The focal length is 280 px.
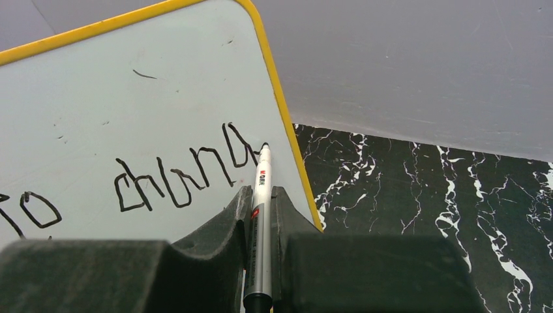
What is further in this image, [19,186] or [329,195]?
[329,195]

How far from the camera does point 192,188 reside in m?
0.20

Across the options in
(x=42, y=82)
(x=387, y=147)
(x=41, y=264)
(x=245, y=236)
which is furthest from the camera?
(x=387, y=147)

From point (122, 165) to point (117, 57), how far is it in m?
0.07

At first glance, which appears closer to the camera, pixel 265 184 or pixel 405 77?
pixel 265 184

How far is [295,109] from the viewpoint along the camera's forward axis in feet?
1.61

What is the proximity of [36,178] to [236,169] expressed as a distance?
12.2cm

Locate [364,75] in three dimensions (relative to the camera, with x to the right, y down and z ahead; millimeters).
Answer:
(126, -121, 407)

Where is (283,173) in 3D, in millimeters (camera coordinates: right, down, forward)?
(5, 11, 218)

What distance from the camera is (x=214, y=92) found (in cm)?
18.9

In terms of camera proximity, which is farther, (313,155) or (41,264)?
(313,155)

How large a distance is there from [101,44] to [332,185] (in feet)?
1.04

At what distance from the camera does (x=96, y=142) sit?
0.567 ft

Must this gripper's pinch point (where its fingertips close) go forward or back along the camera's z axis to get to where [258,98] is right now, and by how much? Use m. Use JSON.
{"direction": "forward", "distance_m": 0.050}

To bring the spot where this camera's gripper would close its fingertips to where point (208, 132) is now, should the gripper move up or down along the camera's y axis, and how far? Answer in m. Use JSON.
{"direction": "up", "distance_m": 0.036}

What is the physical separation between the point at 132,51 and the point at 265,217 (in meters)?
0.13

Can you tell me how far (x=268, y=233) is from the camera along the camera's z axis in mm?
102

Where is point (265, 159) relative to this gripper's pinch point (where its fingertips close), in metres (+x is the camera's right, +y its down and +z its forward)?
(0.000, -0.018, 0.040)

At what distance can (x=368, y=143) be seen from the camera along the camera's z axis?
1.457 ft

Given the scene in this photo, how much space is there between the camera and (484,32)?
317 mm

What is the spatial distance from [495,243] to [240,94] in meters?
0.33

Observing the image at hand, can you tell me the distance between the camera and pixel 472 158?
400 millimetres

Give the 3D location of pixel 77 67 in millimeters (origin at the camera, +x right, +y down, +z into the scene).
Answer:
(-112, -51, 157)

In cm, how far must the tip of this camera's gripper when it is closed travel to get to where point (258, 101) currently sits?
7.8

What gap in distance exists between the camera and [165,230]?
20.6 cm

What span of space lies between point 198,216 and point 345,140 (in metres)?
0.30

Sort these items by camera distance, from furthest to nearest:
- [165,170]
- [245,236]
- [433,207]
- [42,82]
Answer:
1. [433,207]
2. [165,170]
3. [42,82]
4. [245,236]
